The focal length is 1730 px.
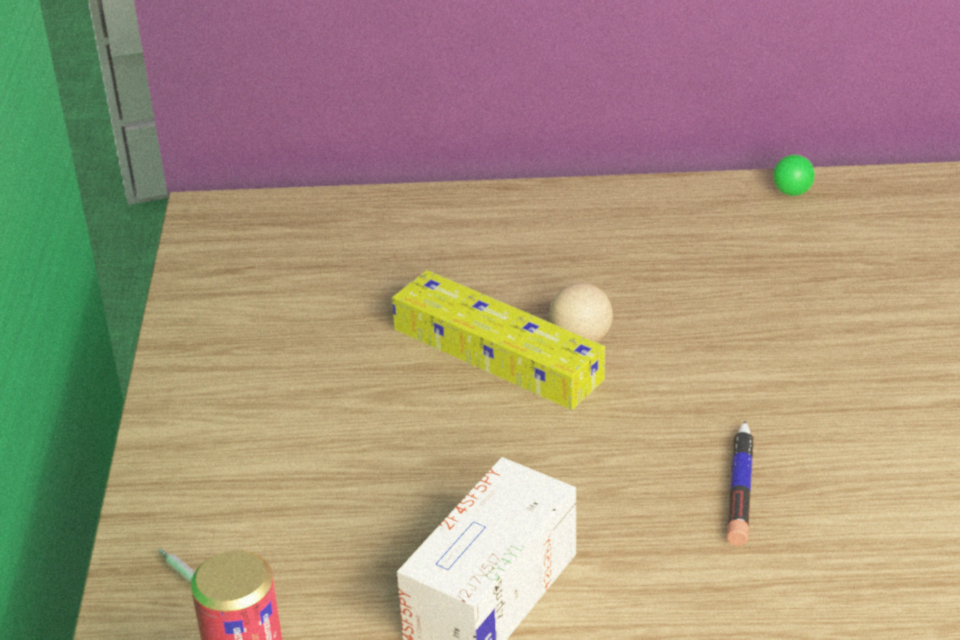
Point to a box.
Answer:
[500, 339]

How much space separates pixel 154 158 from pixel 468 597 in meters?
2.026

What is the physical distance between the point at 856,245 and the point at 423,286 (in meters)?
0.412

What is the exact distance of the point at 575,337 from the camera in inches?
57.43

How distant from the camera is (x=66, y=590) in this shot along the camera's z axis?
5.313 ft

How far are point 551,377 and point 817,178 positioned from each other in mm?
425

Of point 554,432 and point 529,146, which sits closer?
point 554,432

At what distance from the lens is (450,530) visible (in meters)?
1.236

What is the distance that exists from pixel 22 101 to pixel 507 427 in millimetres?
521

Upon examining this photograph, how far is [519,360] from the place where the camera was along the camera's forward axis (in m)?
1.450

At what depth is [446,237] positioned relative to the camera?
1645 mm

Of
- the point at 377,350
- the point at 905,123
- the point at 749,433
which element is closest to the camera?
the point at 749,433

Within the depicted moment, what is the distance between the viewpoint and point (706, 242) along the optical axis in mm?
1625

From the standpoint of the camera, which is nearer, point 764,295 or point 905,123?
point 764,295

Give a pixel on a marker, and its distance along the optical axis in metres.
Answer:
[740, 487], 1.340 metres

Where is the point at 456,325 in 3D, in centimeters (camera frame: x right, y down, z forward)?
(-2.0, 0.5, 147.8)

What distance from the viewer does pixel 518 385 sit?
4.816 ft

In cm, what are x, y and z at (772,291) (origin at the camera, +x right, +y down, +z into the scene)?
(26.4, -2.6, 156.2)

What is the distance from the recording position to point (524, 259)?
63.50 inches
